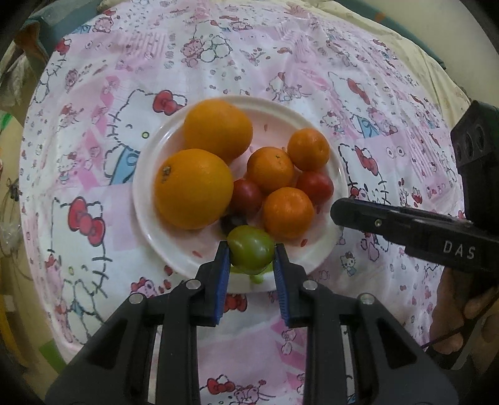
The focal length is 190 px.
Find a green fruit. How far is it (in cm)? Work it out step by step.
Pixel: (251, 251)
Opposite edges: (250, 226), (250, 275)
Apparent span = 275 - 226 = 49 px
Physical span: about 3.1 cm
Distance from the camera = focal length * physical span / apparent span = 190 * 3.1 / 49 = 12.0 cm
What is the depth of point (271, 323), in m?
0.141
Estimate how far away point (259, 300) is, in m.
0.147
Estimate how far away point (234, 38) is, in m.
0.270
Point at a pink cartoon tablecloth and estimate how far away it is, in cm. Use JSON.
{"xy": [359, 62], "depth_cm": 31.1}
